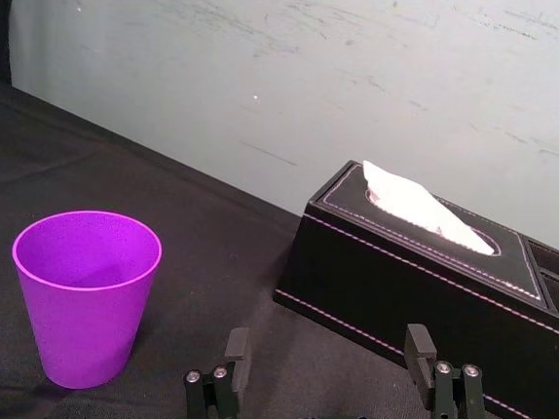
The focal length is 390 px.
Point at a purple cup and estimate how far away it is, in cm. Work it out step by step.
Location: (87, 264)
Edge pixels: (76, 211), (119, 371)
Apparent size = sqrt((119 - 76)^2 + (371 - 211)^2) = 166 px
Real size ≈ 9.3 cm
Depth = focal length * real size / apparent size = 390 * 9.3 / 166 = 21.8 cm
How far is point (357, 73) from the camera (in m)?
0.61
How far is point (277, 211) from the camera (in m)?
0.44
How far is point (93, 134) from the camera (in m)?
0.46
